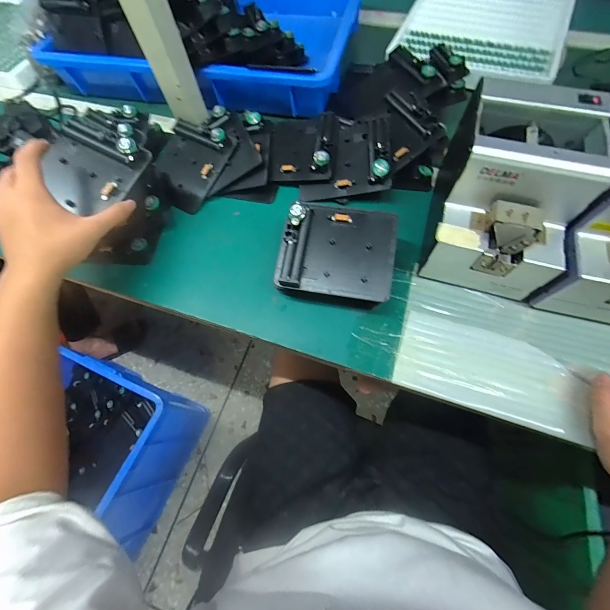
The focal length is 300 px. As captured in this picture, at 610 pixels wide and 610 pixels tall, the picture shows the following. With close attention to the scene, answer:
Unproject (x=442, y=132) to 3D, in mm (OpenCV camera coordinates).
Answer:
(198, -251, 416)

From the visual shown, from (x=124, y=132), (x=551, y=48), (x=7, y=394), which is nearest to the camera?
(x=7, y=394)

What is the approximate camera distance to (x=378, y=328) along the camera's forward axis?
14.05 inches

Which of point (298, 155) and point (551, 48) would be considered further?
point (551, 48)

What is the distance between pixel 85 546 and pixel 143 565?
960mm

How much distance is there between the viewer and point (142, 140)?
450mm

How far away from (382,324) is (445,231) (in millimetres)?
125

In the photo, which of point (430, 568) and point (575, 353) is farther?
point (575, 353)

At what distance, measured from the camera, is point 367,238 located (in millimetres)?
347

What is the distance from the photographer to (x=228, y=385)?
1.102 meters

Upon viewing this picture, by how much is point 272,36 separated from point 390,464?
788 millimetres

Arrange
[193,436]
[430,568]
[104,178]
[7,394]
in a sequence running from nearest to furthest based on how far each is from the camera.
[7,394], [430,568], [104,178], [193,436]

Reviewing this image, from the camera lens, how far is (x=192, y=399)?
43.07 inches

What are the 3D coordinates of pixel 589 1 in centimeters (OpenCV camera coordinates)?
(71.0, -76.1, 70.5)

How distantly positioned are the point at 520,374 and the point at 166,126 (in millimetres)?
649

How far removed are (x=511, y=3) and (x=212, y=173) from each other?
74.6 cm

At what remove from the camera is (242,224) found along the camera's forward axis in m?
0.432

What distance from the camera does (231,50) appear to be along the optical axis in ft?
1.547

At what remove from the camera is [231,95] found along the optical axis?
1.680 feet

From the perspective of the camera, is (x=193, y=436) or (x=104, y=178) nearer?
(x=104, y=178)

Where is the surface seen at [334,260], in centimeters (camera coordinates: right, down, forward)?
(3.4, -5.4, 34.6)

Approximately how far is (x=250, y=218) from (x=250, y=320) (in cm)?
16.0

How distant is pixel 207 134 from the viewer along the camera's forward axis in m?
0.441
